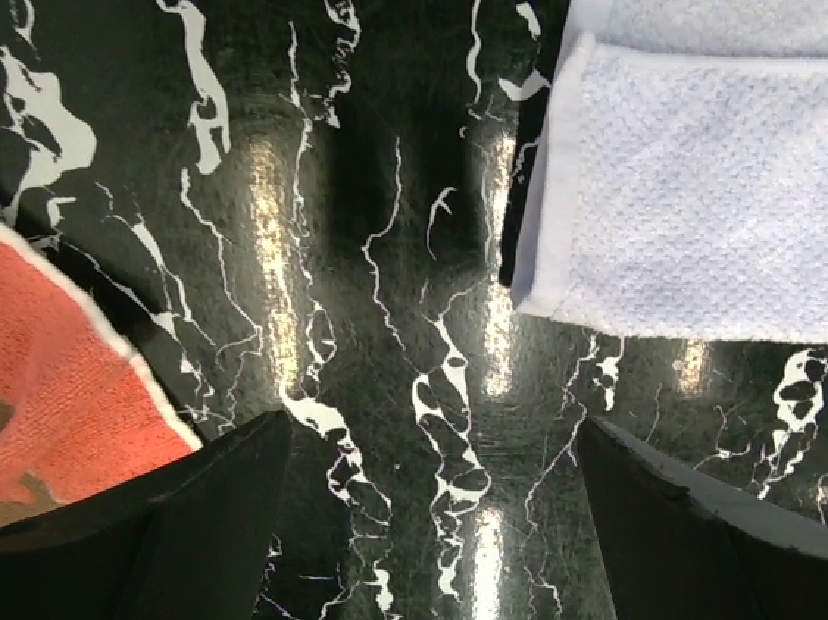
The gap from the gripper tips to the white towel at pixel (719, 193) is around 5.8 in.
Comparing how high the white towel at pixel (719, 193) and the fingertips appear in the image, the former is higher.
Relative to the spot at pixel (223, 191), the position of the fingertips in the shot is lower.
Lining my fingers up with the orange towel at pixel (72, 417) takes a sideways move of 5.1 in to the left.
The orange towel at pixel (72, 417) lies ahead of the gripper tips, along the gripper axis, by 1.3 in.
